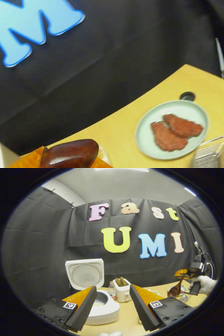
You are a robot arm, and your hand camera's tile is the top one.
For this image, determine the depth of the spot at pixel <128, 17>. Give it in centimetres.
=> 59 centimetres
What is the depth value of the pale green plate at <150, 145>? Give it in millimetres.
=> 394 millimetres
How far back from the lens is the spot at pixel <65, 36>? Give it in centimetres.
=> 52 centimetres
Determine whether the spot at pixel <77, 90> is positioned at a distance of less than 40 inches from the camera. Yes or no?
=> yes
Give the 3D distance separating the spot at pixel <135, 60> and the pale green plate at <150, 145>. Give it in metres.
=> 0.38 metres
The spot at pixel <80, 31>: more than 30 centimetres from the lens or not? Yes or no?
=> yes
